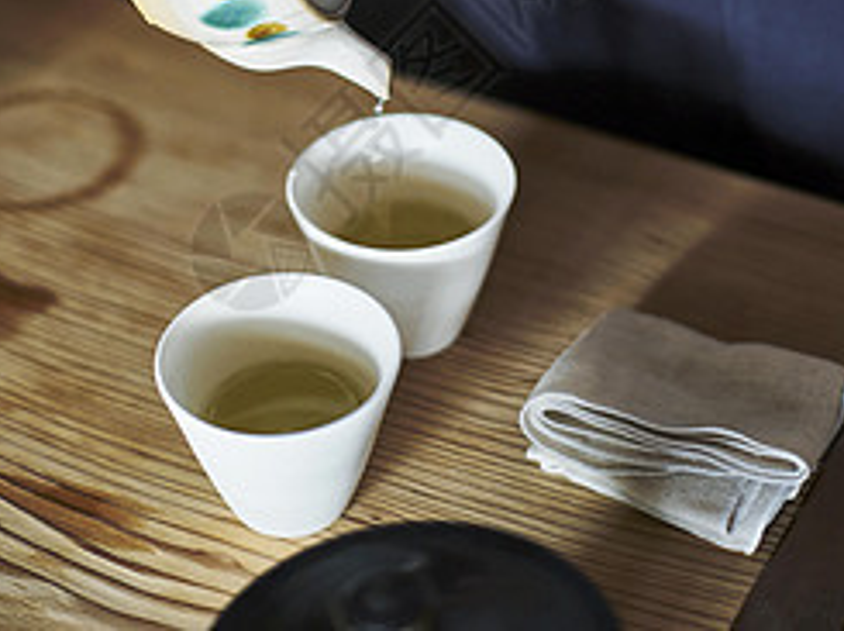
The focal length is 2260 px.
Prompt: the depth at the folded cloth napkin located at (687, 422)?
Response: about 80.2 centimeters

